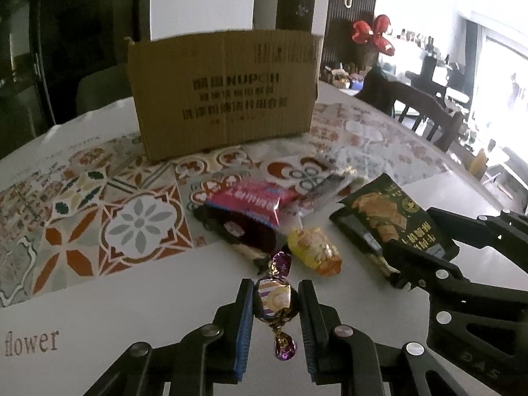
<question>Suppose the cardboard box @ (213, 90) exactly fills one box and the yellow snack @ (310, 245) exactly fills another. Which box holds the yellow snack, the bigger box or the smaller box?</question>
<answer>the smaller box</answer>
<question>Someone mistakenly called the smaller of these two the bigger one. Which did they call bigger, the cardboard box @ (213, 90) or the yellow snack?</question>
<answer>the yellow snack</answer>
